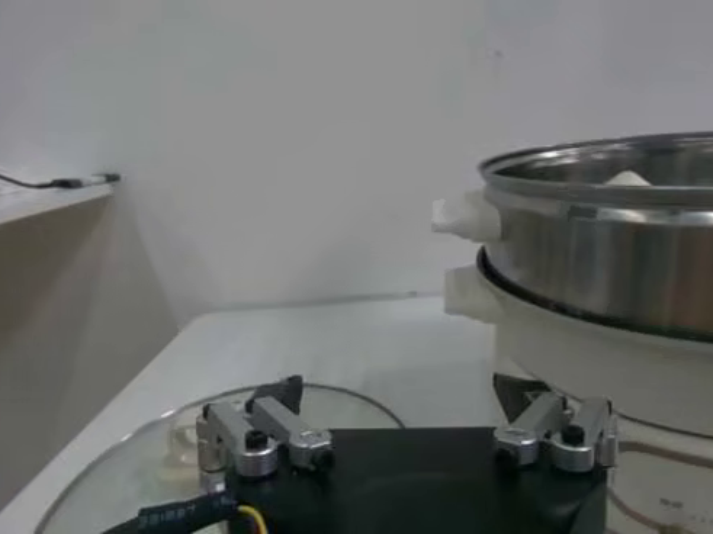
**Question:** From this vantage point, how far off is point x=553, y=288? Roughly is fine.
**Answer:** 0.28 meters

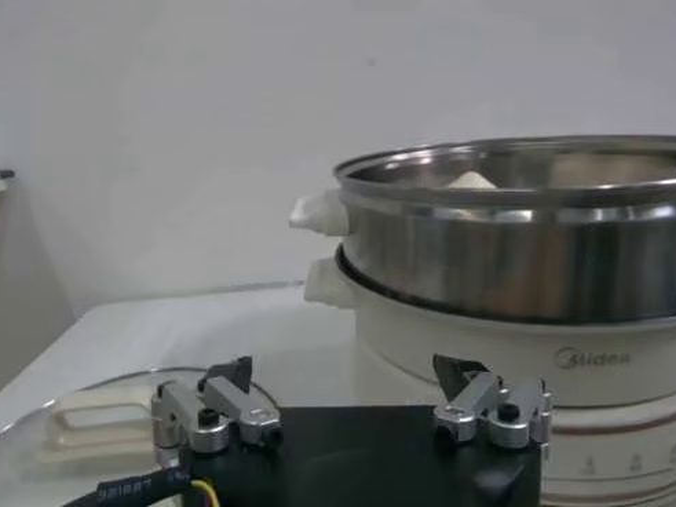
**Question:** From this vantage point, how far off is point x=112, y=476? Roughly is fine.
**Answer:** 0.37 meters

